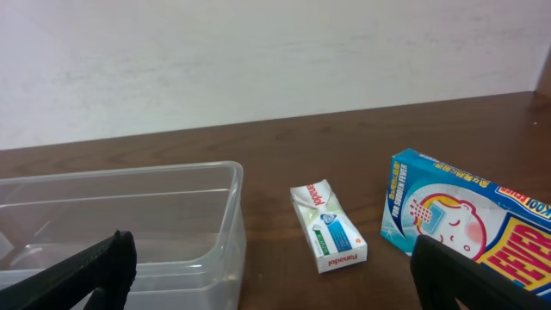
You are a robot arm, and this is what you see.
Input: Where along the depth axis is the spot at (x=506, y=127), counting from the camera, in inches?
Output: 19.1in
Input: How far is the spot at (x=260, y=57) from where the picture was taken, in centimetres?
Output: 54.2cm
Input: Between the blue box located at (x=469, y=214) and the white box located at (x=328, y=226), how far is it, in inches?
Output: 4.9in
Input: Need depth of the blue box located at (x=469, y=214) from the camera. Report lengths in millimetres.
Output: 219mm
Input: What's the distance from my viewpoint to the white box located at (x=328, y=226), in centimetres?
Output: 28.8cm
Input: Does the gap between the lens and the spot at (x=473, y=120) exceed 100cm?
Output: no
